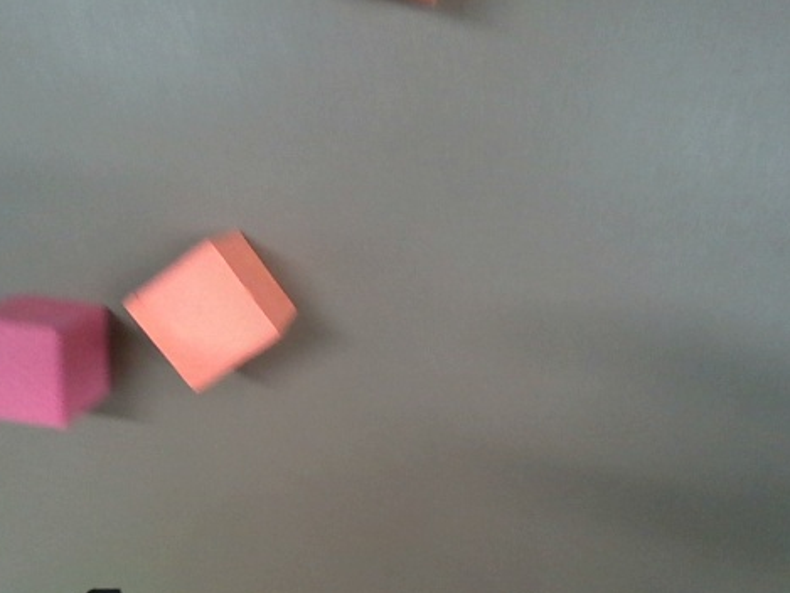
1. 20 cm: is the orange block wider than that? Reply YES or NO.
NO
